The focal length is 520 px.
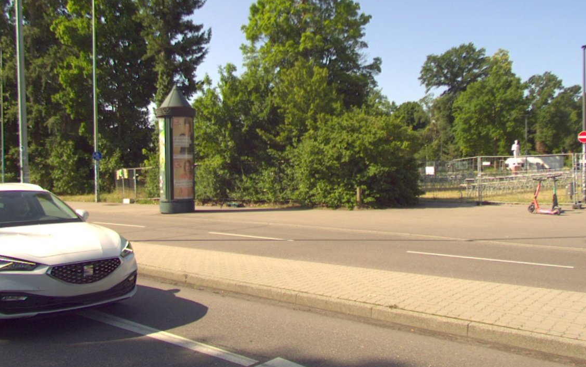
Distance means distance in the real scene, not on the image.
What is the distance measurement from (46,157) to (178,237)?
3113 centimetres

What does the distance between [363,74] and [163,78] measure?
23.2m

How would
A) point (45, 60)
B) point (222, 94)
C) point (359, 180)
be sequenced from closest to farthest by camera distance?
1. point (359, 180)
2. point (222, 94)
3. point (45, 60)

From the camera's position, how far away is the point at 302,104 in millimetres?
24672

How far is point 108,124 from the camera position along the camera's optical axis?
37.4m

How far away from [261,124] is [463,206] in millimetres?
9529

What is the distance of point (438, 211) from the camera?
2050 cm

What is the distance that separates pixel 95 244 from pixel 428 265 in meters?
5.99

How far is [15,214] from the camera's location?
662 centimetres

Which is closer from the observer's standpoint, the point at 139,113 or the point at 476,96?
the point at 139,113

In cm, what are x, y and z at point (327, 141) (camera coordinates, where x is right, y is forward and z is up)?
(145, 2260, 177)

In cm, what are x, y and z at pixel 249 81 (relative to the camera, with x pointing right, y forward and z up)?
(-216, 2559, 490)

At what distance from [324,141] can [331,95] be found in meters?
3.19

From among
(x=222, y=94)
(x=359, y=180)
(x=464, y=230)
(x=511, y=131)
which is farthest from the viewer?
(x=511, y=131)

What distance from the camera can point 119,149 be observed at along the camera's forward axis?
37.4 m

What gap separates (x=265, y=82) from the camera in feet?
82.8

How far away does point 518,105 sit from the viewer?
241ft

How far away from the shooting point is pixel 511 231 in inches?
584

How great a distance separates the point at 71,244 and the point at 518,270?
6953 millimetres

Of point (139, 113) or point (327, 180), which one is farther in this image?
point (139, 113)

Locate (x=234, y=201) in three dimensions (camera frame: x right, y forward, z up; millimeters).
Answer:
(-2956, 25849, -842)

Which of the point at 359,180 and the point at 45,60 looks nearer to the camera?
the point at 359,180

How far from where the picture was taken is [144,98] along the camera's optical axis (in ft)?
126
